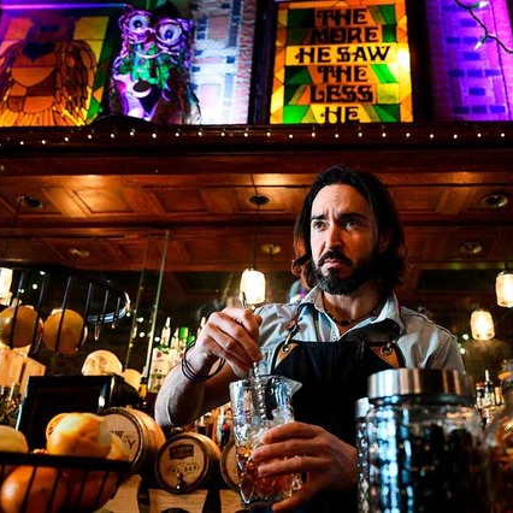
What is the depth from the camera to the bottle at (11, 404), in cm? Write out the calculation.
Edges: (15, 382), (6, 425)
Actual size parallel to the image plane ≈ 37.1 cm
Apparent size = √((15 − 6)² + (425 − 382)²) = 44 px
Focal length ≈ 480 px
Distance from the camera = focal length × actual size / apparent size = 480 × 37.1 / 44 = 404.7 cm
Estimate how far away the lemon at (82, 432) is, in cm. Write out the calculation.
Edges: (46, 435), (111, 435)
Actual size parallel to the image plane ≈ 11.0 cm
Apparent size = 111 − 46 = 65 px
Distance from the camera = focal length × actual size / apparent size = 480 × 11.0 / 65 = 81.2 cm
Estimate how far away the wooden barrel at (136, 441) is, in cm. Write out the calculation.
Edges: (110, 407), (147, 467)
Actual size parallel to the image plane ≈ 29.3 cm
Apparent size = √((147 − 110)² + (467 − 407)²) = 70 px
Distance from the camera = focal length × actual size / apparent size = 480 × 29.3 / 70 = 200.9 cm
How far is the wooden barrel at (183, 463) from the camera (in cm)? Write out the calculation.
Edges: (155, 463), (219, 463)
Actual size parallel to the image plane ≈ 27.7 cm
Apparent size = 219 − 155 = 64 px
Distance from the camera = focal length × actual size / apparent size = 480 × 27.7 / 64 = 207.8 cm
